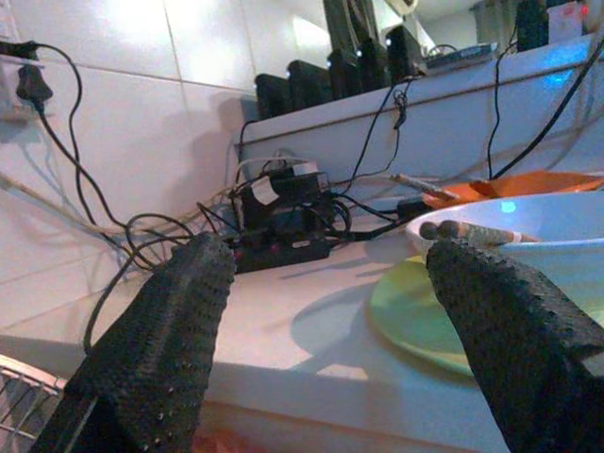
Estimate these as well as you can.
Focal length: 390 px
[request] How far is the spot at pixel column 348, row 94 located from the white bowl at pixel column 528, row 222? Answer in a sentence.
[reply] The distance is about 0.572 meters.
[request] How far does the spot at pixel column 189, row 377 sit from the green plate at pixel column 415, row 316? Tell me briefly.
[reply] About 0.201 meters, straight-line.
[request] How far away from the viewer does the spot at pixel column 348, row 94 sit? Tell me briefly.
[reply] 0.770 meters.
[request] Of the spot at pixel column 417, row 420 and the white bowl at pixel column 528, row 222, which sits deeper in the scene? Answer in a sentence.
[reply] The farther one is the white bowl at pixel column 528, row 222.
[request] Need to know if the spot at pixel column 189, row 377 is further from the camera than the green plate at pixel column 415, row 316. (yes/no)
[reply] No
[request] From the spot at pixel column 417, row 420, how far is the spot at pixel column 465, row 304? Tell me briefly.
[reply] Approximately 0.120 meters.
